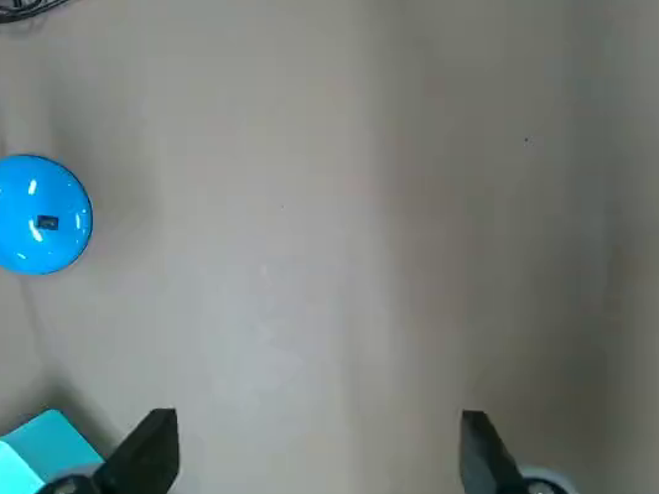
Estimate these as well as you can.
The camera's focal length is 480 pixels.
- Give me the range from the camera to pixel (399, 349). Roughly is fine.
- 596 mm.
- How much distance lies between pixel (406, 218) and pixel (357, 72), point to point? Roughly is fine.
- 179 mm.
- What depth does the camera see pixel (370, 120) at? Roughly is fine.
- 566 mm.
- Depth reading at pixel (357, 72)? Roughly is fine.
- 560 mm.
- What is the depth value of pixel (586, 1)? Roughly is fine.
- 544 mm.
